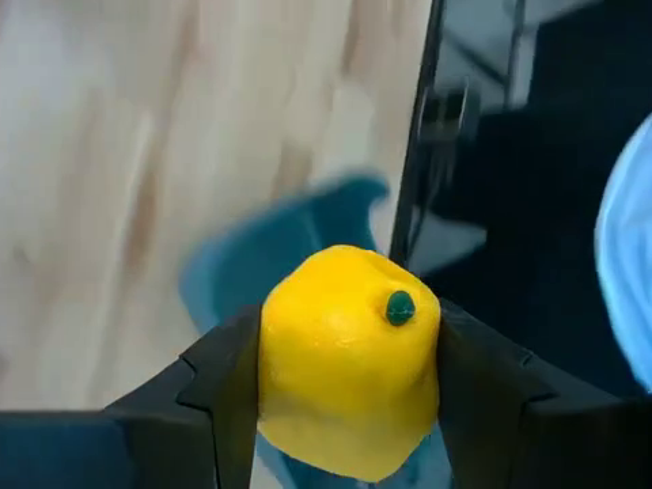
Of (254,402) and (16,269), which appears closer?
(254,402)

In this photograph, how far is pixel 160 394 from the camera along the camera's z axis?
0.196 feet

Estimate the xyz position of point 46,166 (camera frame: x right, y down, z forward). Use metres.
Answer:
(-0.153, -0.043, 0.231)

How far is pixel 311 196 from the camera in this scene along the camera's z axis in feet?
1.03

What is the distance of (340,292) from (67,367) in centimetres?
21.8

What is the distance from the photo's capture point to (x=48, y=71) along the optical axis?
0.759 feet

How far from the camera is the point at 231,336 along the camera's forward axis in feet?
0.27

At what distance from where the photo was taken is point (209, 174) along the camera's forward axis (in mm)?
292

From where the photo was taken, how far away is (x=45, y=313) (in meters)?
0.23

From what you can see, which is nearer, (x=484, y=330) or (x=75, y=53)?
(x=484, y=330)

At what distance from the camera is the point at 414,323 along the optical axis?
0.295 ft

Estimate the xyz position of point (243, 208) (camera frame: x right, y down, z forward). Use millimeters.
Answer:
(-58, -25, 309)

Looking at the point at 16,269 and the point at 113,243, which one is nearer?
the point at 16,269

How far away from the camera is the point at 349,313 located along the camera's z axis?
0.09 metres

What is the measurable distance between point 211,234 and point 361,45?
0.699ft

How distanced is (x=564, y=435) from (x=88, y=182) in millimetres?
258

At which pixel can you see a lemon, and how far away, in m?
(348, 357), 0.086 m

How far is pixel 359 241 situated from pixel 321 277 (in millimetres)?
230
